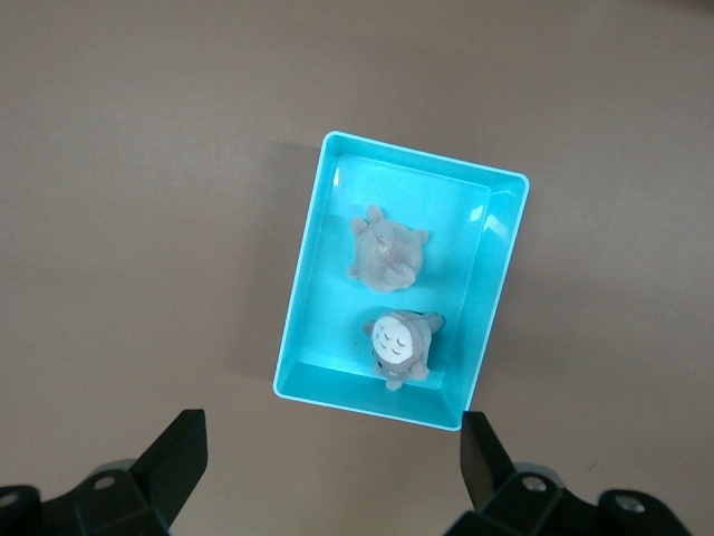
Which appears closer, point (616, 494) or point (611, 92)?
point (616, 494)

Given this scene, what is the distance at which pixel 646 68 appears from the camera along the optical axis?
0.577 meters

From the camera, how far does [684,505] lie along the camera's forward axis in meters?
0.677

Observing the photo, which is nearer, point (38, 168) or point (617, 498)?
point (617, 498)

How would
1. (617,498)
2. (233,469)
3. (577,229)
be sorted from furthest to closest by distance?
(233,469), (577,229), (617,498)

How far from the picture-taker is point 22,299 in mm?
599

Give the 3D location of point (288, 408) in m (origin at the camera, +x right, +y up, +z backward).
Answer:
(-0.106, -0.199, -0.635)

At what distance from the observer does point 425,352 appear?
562mm

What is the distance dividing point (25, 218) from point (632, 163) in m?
0.837

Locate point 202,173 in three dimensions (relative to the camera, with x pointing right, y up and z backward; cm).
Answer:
(-21.3, 13.4, -58.2)

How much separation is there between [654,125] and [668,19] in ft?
0.440

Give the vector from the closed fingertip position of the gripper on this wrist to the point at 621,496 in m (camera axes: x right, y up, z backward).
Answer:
(0.071, 0.011, 0.065)

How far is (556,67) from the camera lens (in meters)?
0.574

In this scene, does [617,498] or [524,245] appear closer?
[617,498]

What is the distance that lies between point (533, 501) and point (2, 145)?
0.730 metres

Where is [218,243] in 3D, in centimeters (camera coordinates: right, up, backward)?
(-19.7, 4.0, -59.7)

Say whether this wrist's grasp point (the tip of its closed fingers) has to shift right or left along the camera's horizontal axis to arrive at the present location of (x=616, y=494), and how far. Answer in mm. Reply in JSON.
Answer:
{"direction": "right", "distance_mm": 70}

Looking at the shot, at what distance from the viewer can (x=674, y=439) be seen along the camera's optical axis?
2.165 feet

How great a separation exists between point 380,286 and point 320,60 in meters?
0.306

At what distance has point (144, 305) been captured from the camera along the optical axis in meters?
0.606

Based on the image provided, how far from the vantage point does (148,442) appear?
637mm

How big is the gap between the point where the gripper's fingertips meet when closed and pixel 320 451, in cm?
52.7

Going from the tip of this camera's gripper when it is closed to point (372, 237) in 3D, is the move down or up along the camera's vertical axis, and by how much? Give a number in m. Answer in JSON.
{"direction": "up", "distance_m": 0.107}

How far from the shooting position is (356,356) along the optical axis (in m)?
0.628

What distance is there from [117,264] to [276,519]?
44.8 cm

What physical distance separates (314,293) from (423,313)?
0.159m

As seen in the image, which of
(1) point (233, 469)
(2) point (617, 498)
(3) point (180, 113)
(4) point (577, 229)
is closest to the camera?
(2) point (617, 498)
